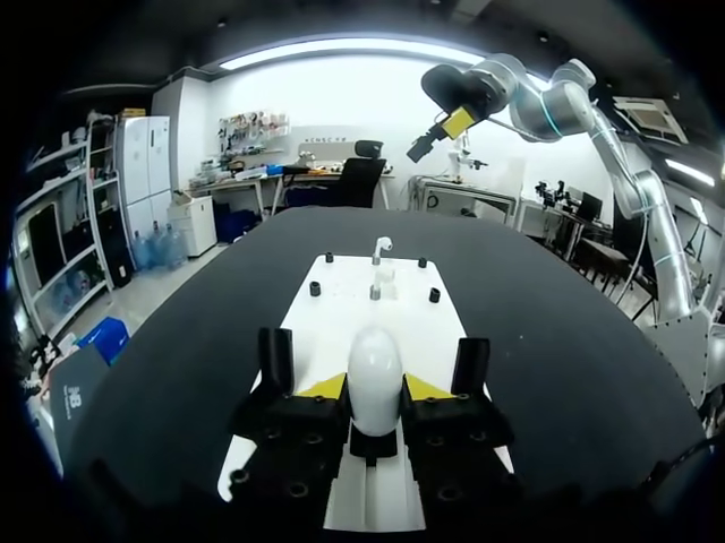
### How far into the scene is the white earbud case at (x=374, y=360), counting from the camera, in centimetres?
About 10.6 centimetres from the camera.

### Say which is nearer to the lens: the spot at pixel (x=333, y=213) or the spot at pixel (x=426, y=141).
The spot at pixel (x=426, y=141) is nearer.

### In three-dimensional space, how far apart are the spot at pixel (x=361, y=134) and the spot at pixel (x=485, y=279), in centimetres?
Estimated: 294.3 centimetres.

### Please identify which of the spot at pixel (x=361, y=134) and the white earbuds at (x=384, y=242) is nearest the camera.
The white earbuds at (x=384, y=242), by the look of it.

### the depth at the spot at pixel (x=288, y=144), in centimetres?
It's 255.4 centimetres away.

